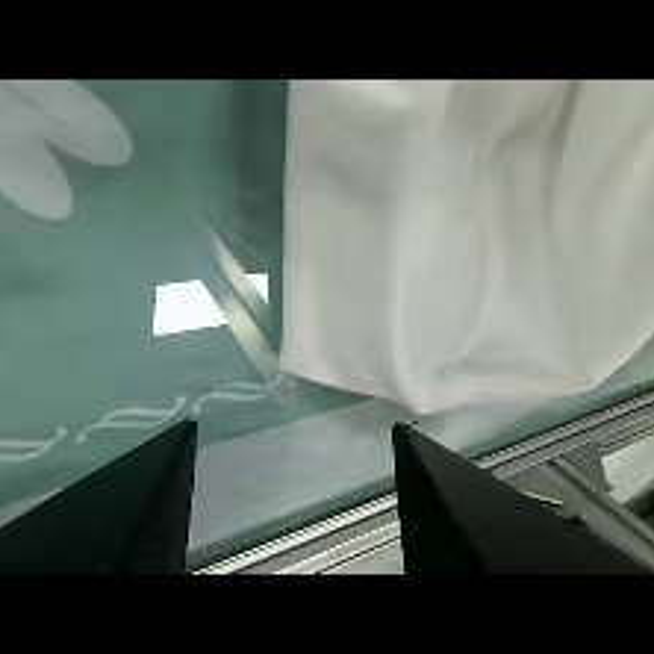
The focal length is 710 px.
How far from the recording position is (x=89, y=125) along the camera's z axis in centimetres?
17.1

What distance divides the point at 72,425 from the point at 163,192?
8.1cm

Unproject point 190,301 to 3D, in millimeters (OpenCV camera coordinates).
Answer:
(-43, -8, 219)

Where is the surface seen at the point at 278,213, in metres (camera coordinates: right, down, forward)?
(-0.015, -0.035, 0.221)

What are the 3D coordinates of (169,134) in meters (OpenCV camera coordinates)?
(-0.041, -0.050, 0.184)

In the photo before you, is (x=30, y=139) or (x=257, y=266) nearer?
(x=30, y=139)

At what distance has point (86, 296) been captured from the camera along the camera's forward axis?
19.6cm

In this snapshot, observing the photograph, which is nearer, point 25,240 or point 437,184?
point 25,240

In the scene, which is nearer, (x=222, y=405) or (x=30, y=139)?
(x=30, y=139)

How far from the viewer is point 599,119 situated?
11.11 inches

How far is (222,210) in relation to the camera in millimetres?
207

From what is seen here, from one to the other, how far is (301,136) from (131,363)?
8.6 centimetres

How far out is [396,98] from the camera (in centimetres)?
21.6

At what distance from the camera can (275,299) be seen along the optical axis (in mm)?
241

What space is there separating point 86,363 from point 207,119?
3.13 inches

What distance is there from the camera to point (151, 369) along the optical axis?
0.224 m

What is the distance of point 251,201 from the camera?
212 millimetres

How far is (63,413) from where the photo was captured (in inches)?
8.48

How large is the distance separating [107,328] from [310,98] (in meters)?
0.088

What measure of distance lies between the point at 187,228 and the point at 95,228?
27 millimetres

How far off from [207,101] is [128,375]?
3.43 inches
